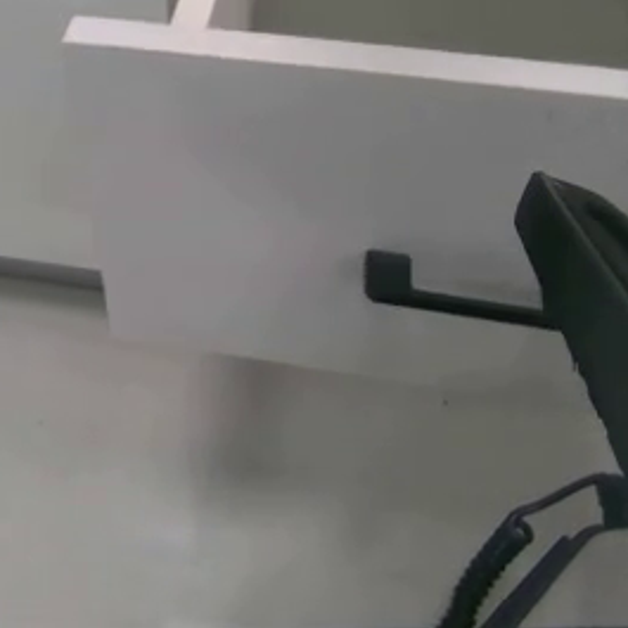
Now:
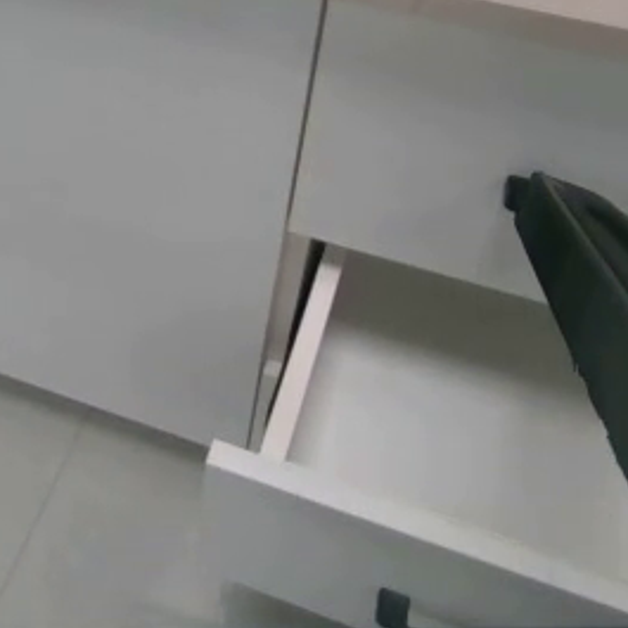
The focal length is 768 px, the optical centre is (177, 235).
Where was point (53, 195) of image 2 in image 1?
out of view
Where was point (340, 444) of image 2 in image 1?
hidden
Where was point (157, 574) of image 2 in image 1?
[99, 457]
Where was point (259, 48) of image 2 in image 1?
out of view
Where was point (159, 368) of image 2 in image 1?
[52, 160]
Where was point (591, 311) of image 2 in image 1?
on the gripper
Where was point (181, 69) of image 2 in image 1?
out of view
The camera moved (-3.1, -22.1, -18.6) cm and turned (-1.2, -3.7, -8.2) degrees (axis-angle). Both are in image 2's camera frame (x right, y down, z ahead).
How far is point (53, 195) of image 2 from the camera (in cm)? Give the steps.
Match in image 1: out of view, so can't triangulate
Depth by eye ≈ 63.8 cm
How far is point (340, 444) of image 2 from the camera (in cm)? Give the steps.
Match in image 1: hidden, so can't triangulate
Depth by eye ≈ 64.9 cm
